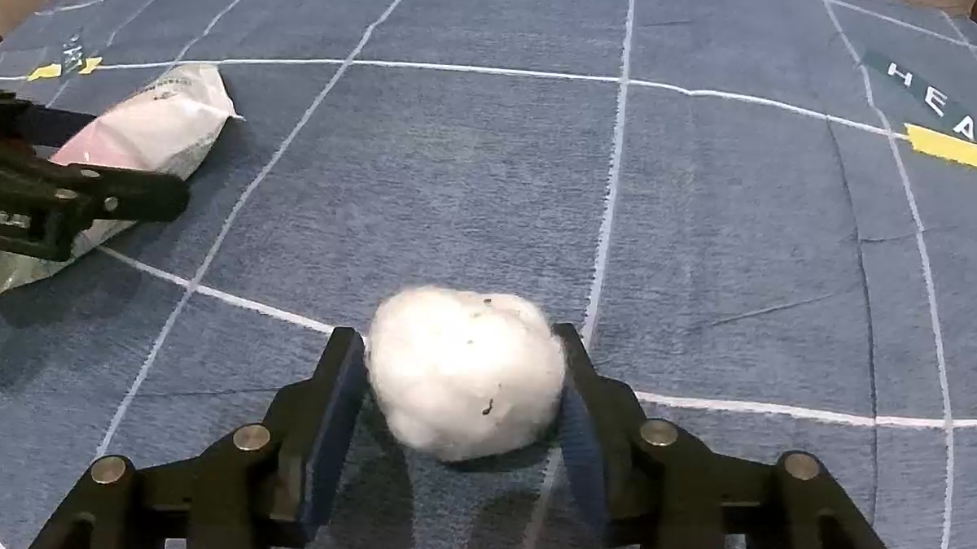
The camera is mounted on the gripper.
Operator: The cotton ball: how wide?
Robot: Best guess: 1.5 inches.
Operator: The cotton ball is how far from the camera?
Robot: Around 3.5 inches.
